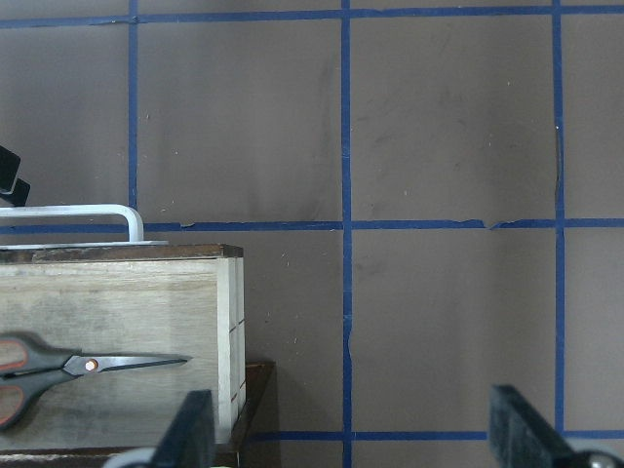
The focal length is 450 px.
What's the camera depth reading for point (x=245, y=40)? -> ~0.513 m
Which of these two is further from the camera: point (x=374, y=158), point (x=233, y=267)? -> point (x=374, y=158)
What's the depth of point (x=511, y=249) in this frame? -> ~0.509 m
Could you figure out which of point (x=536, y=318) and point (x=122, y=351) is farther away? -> point (x=536, y=318)
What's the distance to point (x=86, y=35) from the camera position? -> ~0.516 m
